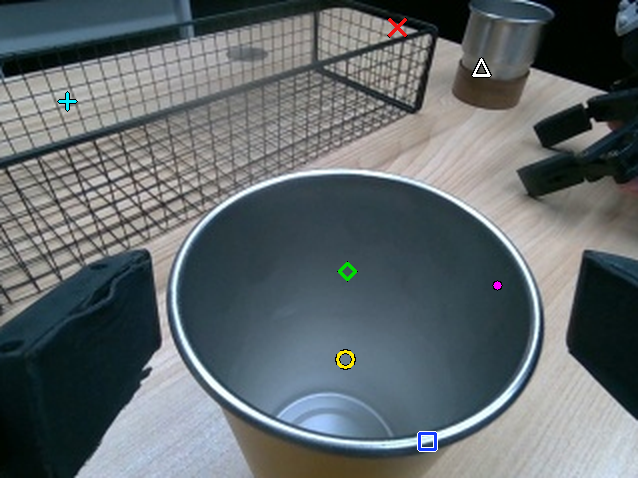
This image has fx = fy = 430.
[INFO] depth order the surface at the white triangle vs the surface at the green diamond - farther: the surface at the white triangle
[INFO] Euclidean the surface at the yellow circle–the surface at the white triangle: 35.1 cm
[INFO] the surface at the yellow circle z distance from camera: 17.4 cm
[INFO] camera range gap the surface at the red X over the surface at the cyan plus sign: 22.9 cm
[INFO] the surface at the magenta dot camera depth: 11.5 cm
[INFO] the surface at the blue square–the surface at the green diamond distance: 8.2 cm
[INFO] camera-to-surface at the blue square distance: 7.4 cm
